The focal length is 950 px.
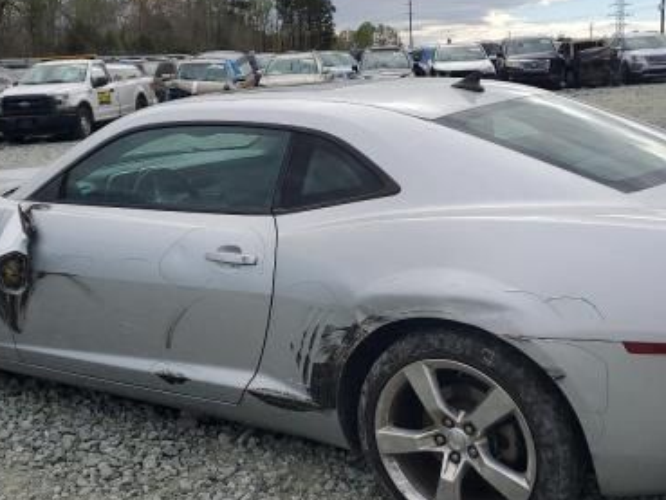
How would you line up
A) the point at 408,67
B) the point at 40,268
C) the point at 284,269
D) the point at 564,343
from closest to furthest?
1. the point at 564,343
2. the point at 284,269
3. the point at 40,268
4. the point at 408,67

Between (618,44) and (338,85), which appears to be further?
(618,44)

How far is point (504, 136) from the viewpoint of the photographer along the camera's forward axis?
328 centimetres

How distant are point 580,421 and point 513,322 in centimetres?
35

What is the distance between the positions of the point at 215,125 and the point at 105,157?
579 millimetres

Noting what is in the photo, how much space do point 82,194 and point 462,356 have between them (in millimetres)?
1950

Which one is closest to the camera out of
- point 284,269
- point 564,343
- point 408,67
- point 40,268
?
point 564,343

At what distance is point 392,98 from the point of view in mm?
3622

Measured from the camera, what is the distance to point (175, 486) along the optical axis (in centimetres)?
357

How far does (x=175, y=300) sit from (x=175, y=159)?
64 centimetres

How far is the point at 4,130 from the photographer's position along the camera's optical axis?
64.7 feet

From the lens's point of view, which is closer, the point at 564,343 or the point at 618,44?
the point at 564,343

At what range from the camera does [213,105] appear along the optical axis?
3826 mm

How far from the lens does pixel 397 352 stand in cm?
299

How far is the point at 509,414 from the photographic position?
2.85m

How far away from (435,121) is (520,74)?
26542 mm

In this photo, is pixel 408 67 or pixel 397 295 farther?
pixel 408 67

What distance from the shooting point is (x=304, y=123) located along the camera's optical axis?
347cm

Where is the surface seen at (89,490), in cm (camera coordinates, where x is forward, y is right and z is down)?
(362, -93, 91)

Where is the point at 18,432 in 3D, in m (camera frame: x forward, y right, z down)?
(4.17, -1.36, 0.79)

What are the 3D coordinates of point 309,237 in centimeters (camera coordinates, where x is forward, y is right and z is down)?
(324, -8, -4)

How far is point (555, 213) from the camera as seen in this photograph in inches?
112

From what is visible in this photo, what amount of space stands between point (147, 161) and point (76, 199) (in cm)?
37
